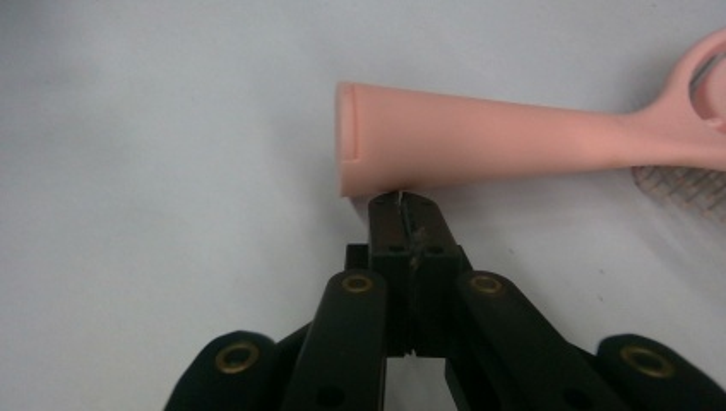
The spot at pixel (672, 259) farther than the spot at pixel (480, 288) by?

5.1 centimetres

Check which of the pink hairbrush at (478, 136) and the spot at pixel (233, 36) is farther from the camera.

the spot at pixel (233, 36)

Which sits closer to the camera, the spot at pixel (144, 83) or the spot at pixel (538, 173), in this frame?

the spot at pixel (538, 173)

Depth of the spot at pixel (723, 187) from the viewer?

12.1 centimetres

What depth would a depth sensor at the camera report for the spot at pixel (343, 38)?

14.3 centimetres

